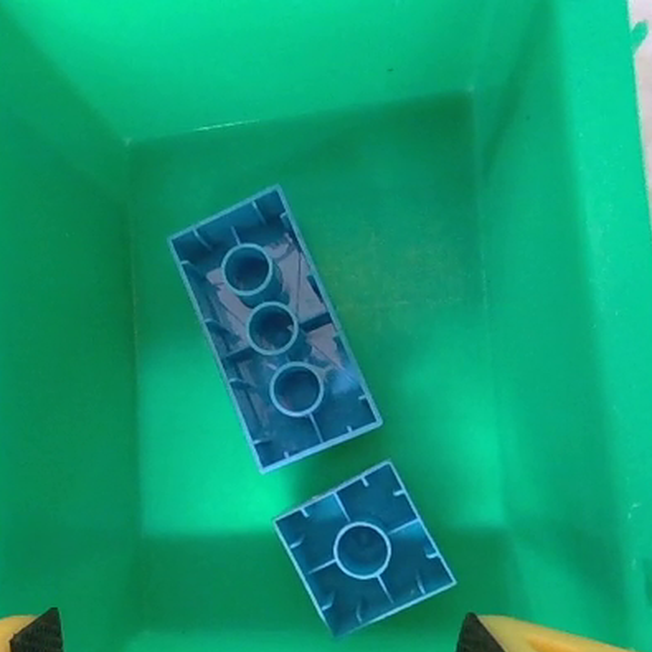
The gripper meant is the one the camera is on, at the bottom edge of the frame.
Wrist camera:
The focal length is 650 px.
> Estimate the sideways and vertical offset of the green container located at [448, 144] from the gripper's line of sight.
right by 5.1 cm and up by 6.0 cm
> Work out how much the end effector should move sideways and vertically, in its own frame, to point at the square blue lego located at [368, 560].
right by 2.7 cm and down by 2.6 cm
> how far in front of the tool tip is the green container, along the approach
about 11.5 cm
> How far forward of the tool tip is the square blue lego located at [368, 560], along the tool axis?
about 5.1 cm
